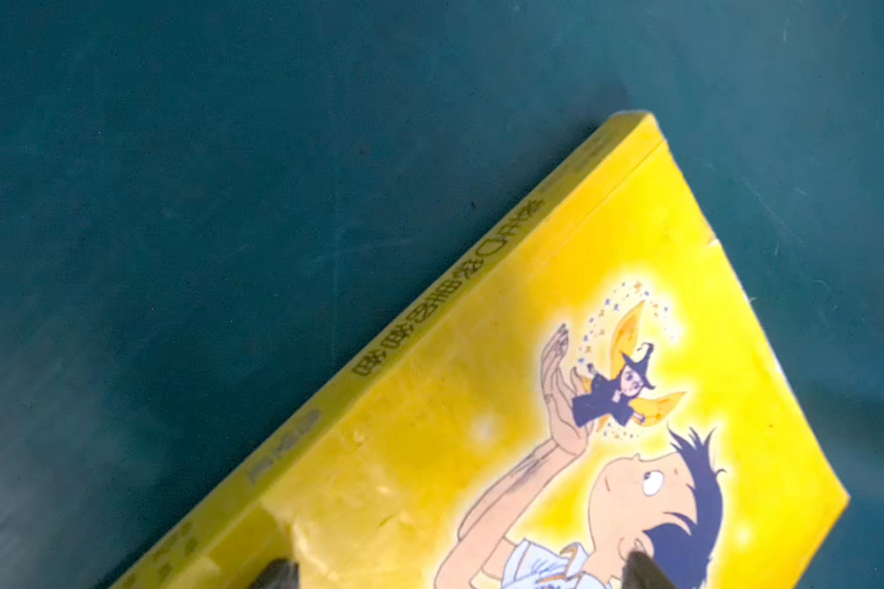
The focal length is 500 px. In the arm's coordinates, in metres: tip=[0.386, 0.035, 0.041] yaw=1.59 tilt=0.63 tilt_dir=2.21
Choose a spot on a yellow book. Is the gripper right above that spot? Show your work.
Yellow book: pixel (526, 454)
Where the gripper would land: (434, 501)
Error right in the image: about 0.024 m
Error up in the image: about 0.004 m
Image right, in the arm's axes = (cos(yaw), sin(yaw)) = (cos(1.59), sin(1.59)) = (-0.019, 1.000)
Image up, in the arm's axes = (-sin(yaw), cos(yaw)) = (-1.000, -0.019)
Move = error right * image right + error up * image up = 0.024 * (-0.019, 1.000) + 0.004 * (-1.000, -0.019) = (-0.004, 0.024) m
New position = tip + move = (0.386, 0.035) + (-0.004, 0.024) = (0.382, 0.059) m
Distance to move = sqrt((-0.004)^2 + 0.024^2) = 0.024 m
Lined up (within 0.02 m)? 0.024 >= 0.02, so no
